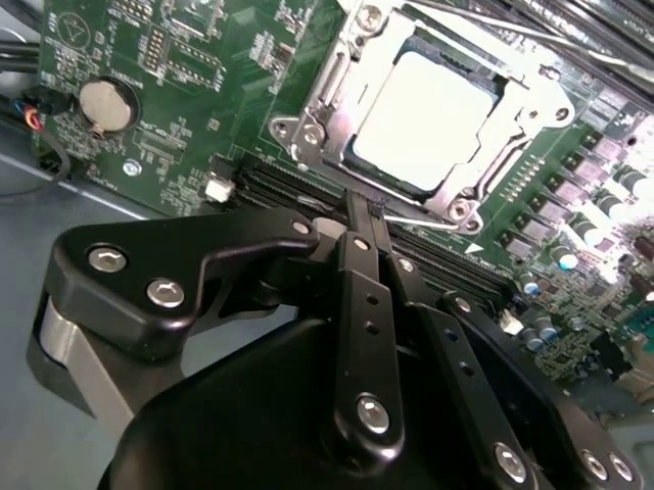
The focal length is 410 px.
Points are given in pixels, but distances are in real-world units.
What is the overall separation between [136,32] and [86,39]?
0.02 metres

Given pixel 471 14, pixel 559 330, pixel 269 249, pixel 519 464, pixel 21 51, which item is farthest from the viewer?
pixel 559 330

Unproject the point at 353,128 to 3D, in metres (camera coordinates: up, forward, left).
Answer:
(0.044, 0.155, -0.010)

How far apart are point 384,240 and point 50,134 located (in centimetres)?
13.6

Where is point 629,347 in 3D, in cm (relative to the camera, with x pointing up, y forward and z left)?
(-5.4, 20.5, -15.6)

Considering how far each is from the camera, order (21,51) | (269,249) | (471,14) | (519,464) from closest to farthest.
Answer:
(519,464)
(269,249)
(471,14)
(21,51)

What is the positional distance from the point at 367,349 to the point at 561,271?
0.513 ft

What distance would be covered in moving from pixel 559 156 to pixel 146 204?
18.1 cm

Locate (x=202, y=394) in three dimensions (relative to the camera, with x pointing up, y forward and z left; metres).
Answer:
(-0.023, 0.062, 0.019)

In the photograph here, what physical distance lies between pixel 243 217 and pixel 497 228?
0.413 ft

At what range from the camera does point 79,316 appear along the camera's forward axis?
0.07 metres

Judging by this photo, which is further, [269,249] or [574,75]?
[574,75]

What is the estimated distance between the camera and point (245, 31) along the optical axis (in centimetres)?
14.7

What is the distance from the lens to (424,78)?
0.14 meters

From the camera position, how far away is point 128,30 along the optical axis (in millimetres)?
149

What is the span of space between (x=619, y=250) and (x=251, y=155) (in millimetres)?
171

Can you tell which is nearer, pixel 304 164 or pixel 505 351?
pixel 505 351

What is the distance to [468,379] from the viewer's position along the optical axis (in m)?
0.08

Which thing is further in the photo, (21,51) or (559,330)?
(559,330)

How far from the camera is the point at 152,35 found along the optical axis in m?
0.15

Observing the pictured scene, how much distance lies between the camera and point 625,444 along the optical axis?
17.0 cm

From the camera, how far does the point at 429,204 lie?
0.561ft

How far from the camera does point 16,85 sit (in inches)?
6.96
